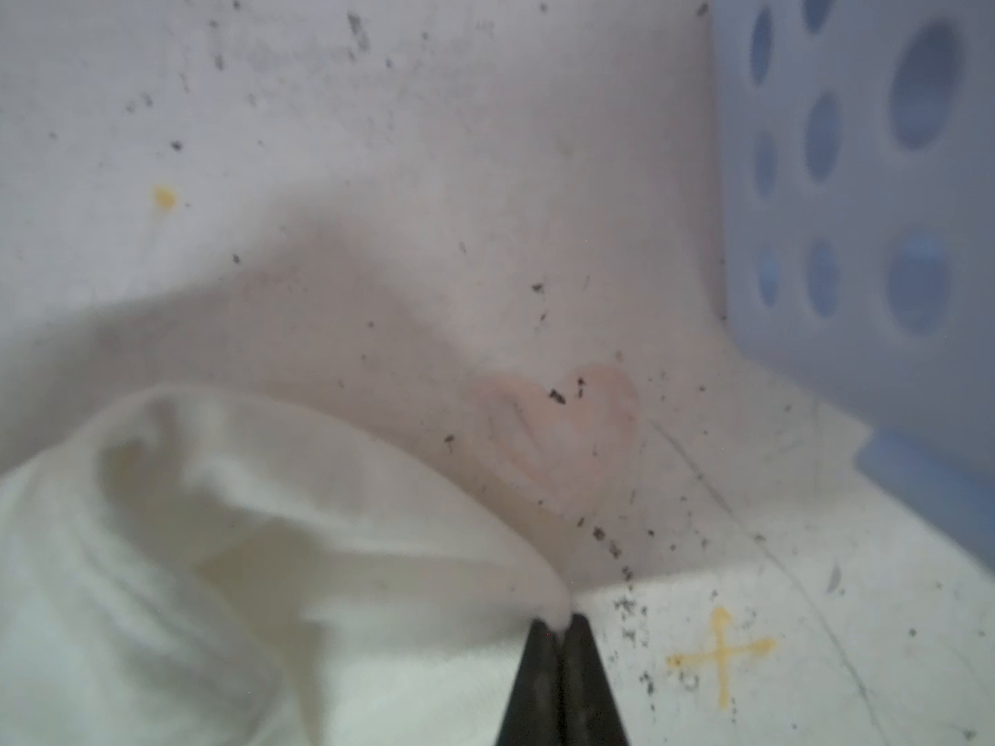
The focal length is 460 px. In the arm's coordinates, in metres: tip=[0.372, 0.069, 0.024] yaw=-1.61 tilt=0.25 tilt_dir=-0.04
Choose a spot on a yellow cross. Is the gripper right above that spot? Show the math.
Yellow cross: at (679, 661)
Spot straight below the gripper: (557, 600)
Offset right in the picture ≈ 0.031 m
Offset up in the picture ≈ -0.018 m
Picture right, in the arm's axes = (cos(yaw), sin(yaw)) = (cos(-1.61), sin(-1.61)) = (-0.039, -0.999)
Picture up, in the arm's axes = (-sin(yaw), cos(yaw)) = (0.999, -0.039)
Move = offset right * picture right + offset up * picture up = 0.031 * (-0.039, -0.999) + (-0.018) * (0.999, -0.039) = (-0.019, -0.030) m
New position = tip + move = (0.372, 0.069) + (-0.019, -0.030) = (0.353, 0.039) m
Distance to move = sqrt((-0.019)^2 + (-0.030)^2) = 0.036 m
Lined up (within 0.02 m)? 0.036 >= 0.02, so no
